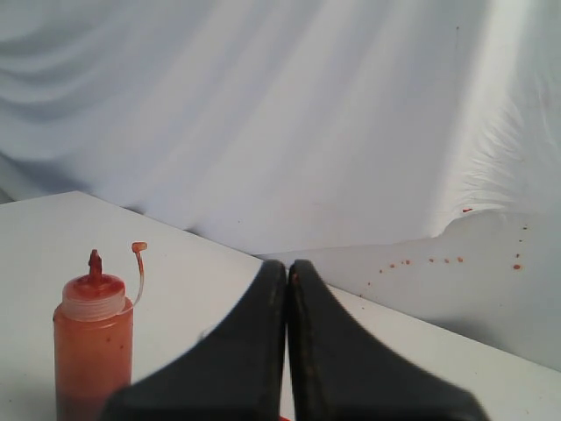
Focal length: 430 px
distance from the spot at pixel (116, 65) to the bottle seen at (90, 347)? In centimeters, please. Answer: 77.8
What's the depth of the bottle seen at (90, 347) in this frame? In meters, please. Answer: 0.390
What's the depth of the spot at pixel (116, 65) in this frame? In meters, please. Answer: 1.002
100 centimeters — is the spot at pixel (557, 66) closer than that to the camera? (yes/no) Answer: yes
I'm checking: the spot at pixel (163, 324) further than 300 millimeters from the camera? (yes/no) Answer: yes
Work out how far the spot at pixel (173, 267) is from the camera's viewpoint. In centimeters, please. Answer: 82.6
